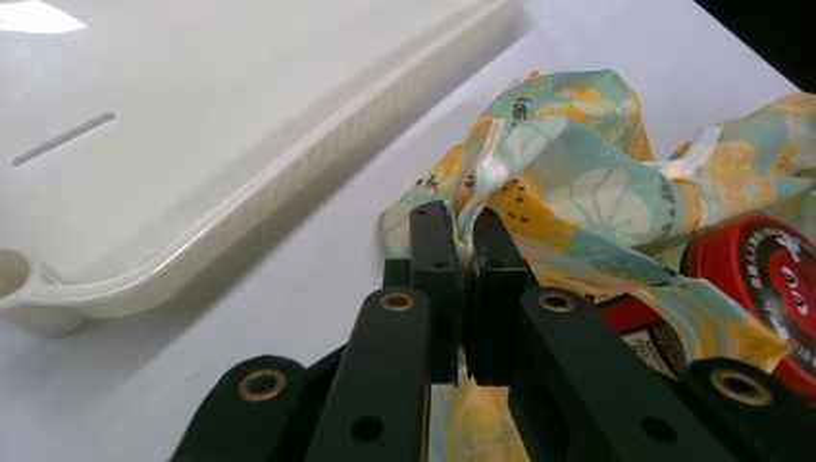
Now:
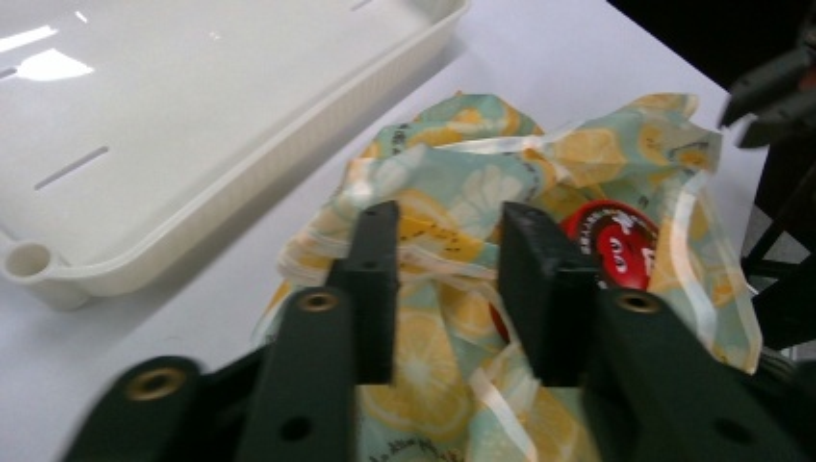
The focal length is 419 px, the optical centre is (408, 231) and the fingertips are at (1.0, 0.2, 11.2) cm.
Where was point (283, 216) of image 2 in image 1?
[339, 214]
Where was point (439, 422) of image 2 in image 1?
out of view
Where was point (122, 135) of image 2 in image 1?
[131, 100]
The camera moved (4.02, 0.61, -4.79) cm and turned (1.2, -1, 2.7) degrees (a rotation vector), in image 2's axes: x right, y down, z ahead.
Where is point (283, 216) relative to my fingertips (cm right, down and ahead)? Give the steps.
In image 1: (339, 214)
Lens distortion: small
Without the rotation = (339, 214) rotated by (-1.2, 1, -2.7) degrees = (346, 226)
Parallax in x = 346 - 283 = 63 px
Pixels from centre = 346 - 408 = -62 px
Depth = (focal length * move right - pixels from centre * move ahead) / parallax = (419 * 4.02 - (-62) * (-4.79)) / 63 = (1684.38 - 296.98) / 63 = 1387.4 / 63 = 22.0 cm
Right of the camera = (x - centre x) * depth / focal length = (283 - 408) * 22.0 / 419 = -6.6 cm
Down from the camera = (y - centre y) * depth / focal length = (216 - 231) * 22.0 / 419 = -0.8 cm
From the fingertips = (right, down, depth) - fingertips = (-6.6, -0.8, 22.0) - (1.0, 0.2, 11.2) = (-7.6, -1.0, 10.8) cm
Between the fingers? no
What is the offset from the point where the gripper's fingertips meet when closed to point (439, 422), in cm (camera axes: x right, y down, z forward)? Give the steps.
In image 1: out of view, so can't triangulate
Depth by eye: about 16.4 cm
Right of the camera = (x - centre x) * depth / focal length = (439 - 408) * 16.4 / 419 = 1.2 cm
Down from the camera = (y - centre y) * depth / focal length = (422 - 231) * 16.4 / 419 = 7.5 cm
From the fingertips = (right, down, depth) - fingertips = (1.2, 7.5, 16.4) - (1.0, 0.2, 11.2) = (0.2, 7.3, 5.2) cm
Between the fingers? no
